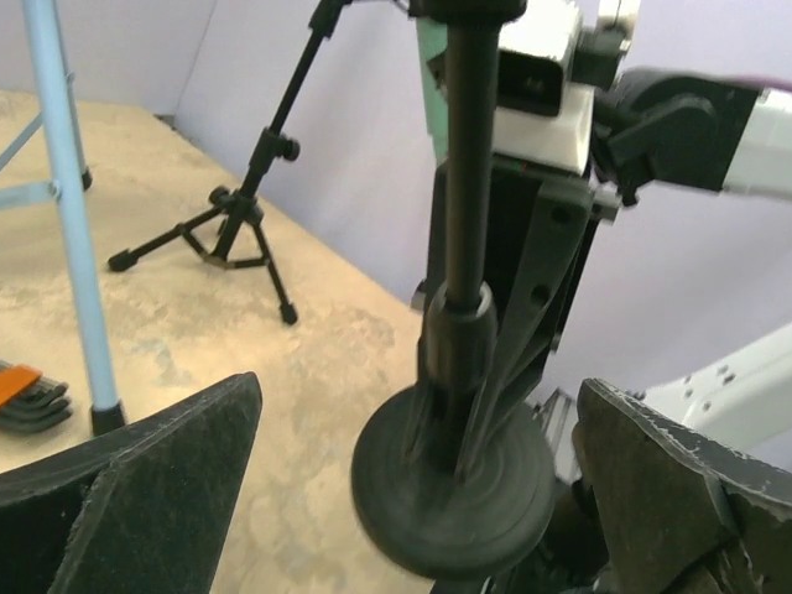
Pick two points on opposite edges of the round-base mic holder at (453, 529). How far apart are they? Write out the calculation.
True span ≈ 10.2 cm
Edges: (351, 470), (552, 506)
Apparent span = √((552 − 351)² + (506 − 470)²) = 204 px
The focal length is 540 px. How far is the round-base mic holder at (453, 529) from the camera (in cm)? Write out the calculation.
Depth = focal length × true span ÷ apparent span = 540 × 10.2 ÷ 204 = 27.0 cm
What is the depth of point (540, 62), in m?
0.187
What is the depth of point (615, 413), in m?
0.116
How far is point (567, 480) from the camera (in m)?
0.580
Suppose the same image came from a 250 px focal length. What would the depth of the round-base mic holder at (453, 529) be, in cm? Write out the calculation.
Depth = focal length × true span ÷ apparent span = 250 × 10.2 ÷ 204 = 12.5 cm
